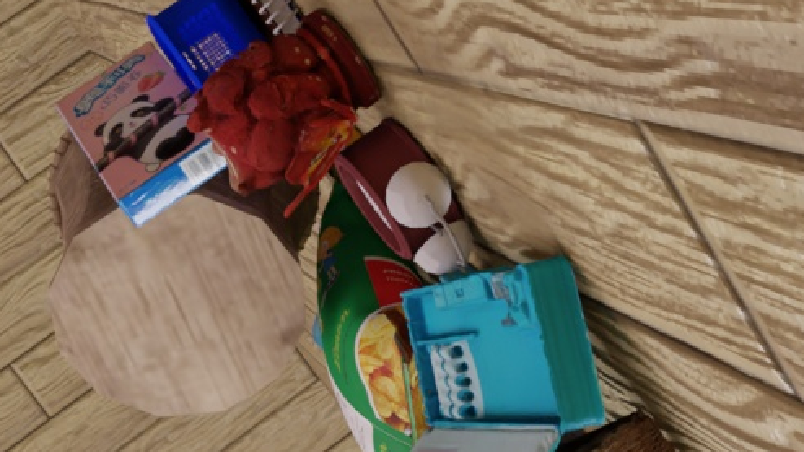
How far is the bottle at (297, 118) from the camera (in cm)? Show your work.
Endpoints: (231, 180), (376, 75)
True span ~ 11.0 cm
Span in the image = sqrt((376 - 231)**2 + (180 - 75)**2) = 179 px
Focal length ~ 1490 px
Depth = focal length * true span / span in the image = 1490 * 11.0 / 179 = 91.6 cm
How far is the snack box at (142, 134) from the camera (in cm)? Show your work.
Endpoints: (102, 73), (185, 196)
True span ~ 10.7 cm
Span in the image = sqrt((185 - 102)**2 + (196 - 73)**2) = 148 px
Depth = focal length * true span / span in the image = 1490 * 10.7 / 148 = 107.7 cm
